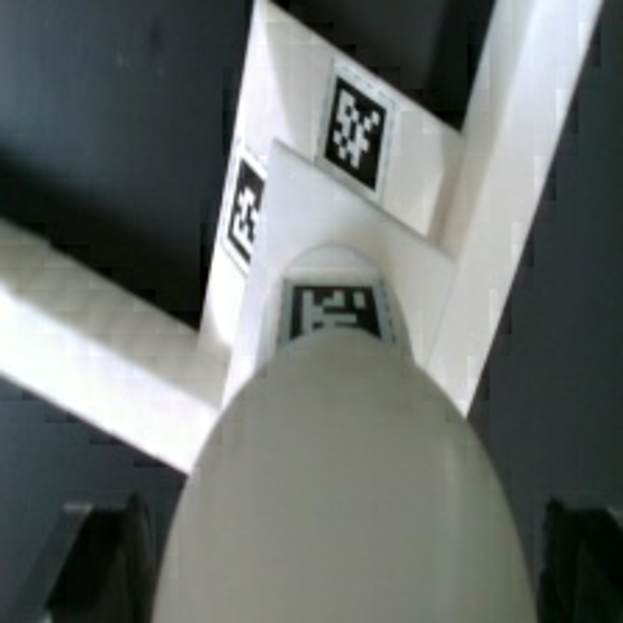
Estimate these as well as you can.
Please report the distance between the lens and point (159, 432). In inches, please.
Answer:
6.8
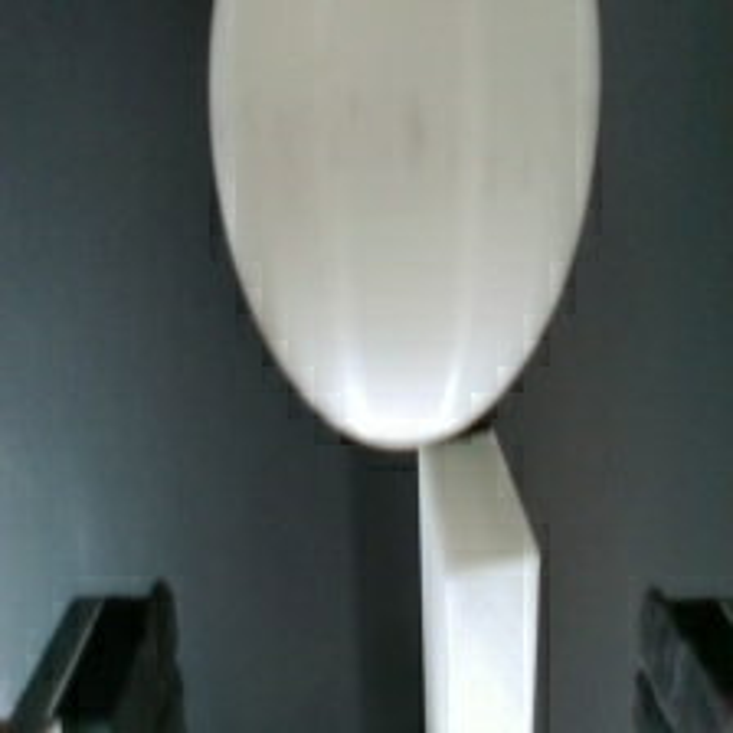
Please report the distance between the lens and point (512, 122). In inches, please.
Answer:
2.8
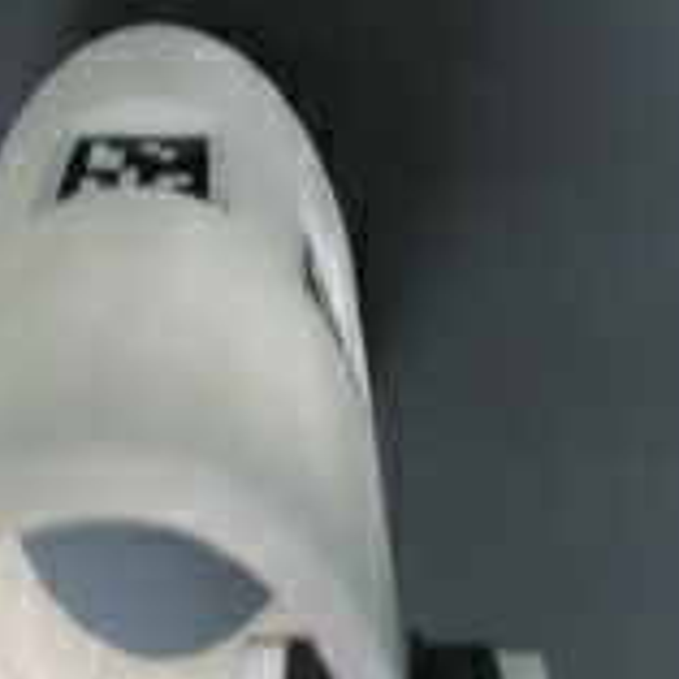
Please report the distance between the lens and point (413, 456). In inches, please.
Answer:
7.1
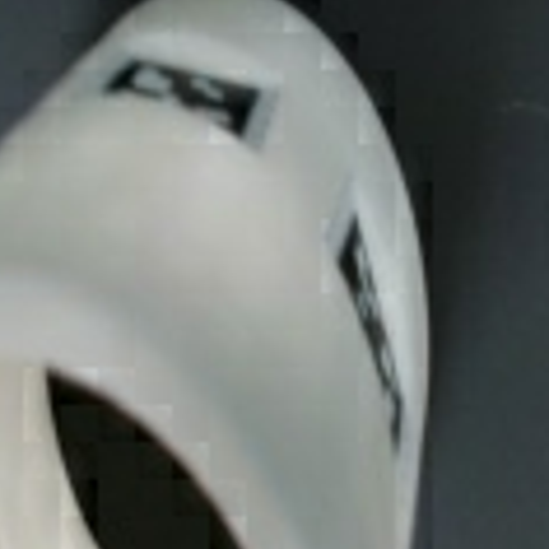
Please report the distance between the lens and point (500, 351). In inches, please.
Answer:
6.3
